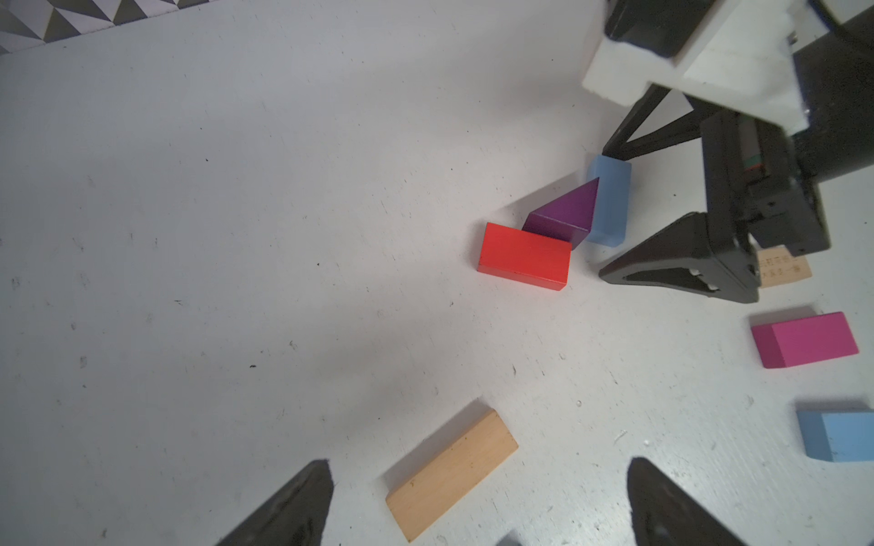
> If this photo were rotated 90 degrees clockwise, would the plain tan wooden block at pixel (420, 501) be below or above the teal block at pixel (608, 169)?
above
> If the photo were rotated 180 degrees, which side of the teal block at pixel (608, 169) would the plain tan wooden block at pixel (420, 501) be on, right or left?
right
